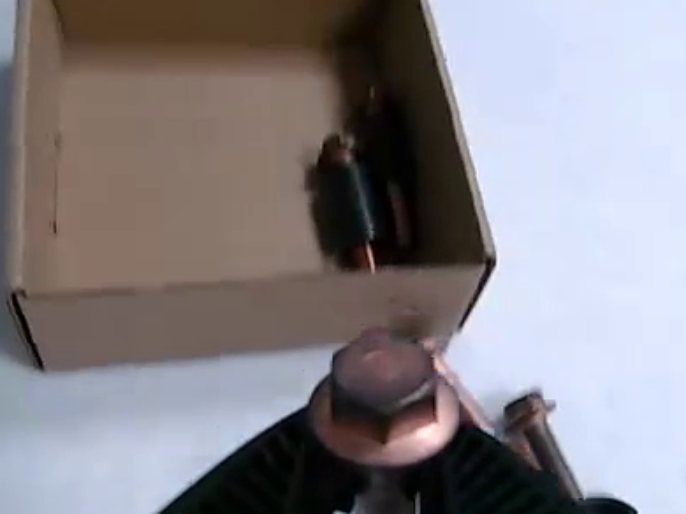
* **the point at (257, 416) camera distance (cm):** 28.2
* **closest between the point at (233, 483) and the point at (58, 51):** point at (233, 483)
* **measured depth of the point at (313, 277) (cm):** 25.5
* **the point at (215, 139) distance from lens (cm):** 34.4
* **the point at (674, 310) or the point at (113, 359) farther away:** point at (674, 310)
